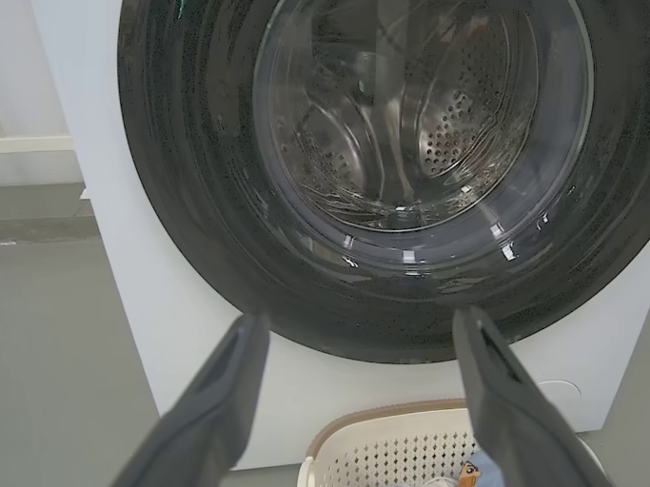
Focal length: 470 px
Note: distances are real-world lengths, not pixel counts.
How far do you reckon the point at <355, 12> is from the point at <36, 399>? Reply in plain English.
Going straight from the point at <355, 12> to the point at <36, 399> covers 74.4 cm.

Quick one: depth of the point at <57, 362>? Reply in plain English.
By my estimate, the point at <57, 362> is 83.7 cm from the camera.

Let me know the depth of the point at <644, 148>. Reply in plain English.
The range from the camera to the point at <644, 148> is 38.0 cm.

